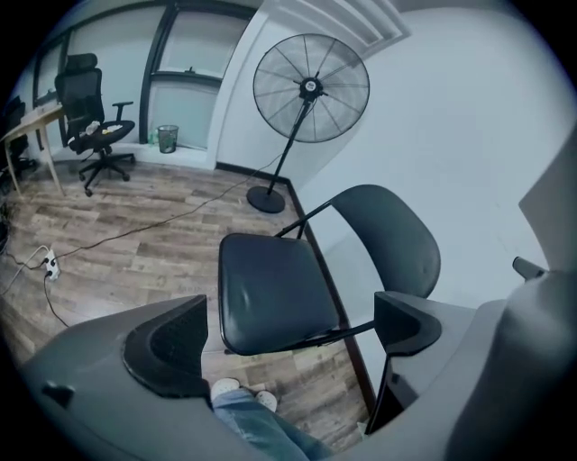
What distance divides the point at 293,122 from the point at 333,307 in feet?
3.822

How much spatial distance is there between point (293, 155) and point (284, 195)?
0.481 metres

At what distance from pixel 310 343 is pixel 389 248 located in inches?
14.17

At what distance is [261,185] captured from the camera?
1518mm

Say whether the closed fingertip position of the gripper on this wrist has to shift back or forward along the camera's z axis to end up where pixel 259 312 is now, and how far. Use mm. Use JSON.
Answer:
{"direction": "forward", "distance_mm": 224}

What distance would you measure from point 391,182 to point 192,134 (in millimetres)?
1940

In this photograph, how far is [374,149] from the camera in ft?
2.322

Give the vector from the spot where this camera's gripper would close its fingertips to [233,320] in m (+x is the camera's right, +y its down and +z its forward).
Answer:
(-0.156, 0.175, 0.184)

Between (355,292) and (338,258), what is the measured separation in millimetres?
252

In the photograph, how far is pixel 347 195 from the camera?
18.51 inches

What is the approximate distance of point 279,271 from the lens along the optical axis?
0.455 metres

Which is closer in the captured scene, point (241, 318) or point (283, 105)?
point (241, 318)

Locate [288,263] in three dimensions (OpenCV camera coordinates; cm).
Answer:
(-1.2, 12.3, 49.7)

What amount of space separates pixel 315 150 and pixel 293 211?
2.210 feet

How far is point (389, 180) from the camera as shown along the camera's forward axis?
0.630 m

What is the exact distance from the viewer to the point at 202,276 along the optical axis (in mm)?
667

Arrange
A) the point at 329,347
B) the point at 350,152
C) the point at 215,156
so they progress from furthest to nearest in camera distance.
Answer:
the point at 215,156 → the point at 350,152 → the point at 329,347

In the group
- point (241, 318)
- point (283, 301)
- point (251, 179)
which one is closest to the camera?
point (241, 318)

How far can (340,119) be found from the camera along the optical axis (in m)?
0.780

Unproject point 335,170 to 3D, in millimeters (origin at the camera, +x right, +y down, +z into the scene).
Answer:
(347, -478, 1008)

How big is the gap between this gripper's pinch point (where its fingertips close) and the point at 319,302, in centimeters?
39.9

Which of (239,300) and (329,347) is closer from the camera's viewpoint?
(239,300)

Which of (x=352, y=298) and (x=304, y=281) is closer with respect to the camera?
(x=304, y=281)

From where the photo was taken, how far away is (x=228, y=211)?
106.3cm

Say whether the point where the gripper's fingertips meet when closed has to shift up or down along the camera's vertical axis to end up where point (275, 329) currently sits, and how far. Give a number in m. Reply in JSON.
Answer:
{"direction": "down", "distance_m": 0.216}

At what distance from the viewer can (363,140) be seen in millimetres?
774

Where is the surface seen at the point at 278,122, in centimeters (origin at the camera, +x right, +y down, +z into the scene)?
(-10.3, -79.1, 83.4)
